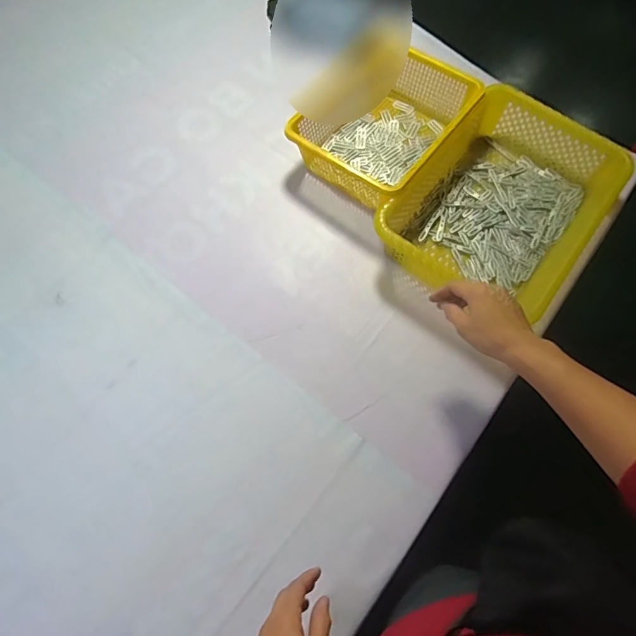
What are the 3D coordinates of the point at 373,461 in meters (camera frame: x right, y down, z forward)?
(0.074, 0.190, 0.581)

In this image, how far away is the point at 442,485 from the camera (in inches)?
22.14

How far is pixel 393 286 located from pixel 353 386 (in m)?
0.17

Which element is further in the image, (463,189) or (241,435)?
(463,189)

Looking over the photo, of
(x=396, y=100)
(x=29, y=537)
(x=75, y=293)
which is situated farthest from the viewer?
(x=396, y=100)

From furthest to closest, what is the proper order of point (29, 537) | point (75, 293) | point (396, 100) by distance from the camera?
point (396, 100) > point (75, 293) > point (29, 537)

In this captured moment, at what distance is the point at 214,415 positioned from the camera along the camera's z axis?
0.61 m

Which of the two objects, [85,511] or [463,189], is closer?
[85,511]

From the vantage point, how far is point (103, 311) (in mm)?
655

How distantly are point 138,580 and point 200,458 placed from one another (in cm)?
15.1

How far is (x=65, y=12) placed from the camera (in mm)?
875

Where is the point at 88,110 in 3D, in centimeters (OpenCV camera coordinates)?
(-41.2, -37.3, 79.1)

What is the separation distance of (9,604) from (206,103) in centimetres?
79.6

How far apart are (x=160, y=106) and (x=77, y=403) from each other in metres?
0.54

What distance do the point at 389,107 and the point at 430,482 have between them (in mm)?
633

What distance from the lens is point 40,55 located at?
32.73 inches

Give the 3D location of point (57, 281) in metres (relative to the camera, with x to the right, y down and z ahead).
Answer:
(-0.398, -0.056, 0.673)

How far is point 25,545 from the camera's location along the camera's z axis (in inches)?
21.16

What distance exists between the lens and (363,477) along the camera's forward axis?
0.58 meters

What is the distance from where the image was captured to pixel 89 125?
77.9cm

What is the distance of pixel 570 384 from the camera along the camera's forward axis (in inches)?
15.38

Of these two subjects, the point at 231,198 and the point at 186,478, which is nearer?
the point at 186,478

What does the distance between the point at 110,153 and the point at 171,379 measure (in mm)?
418
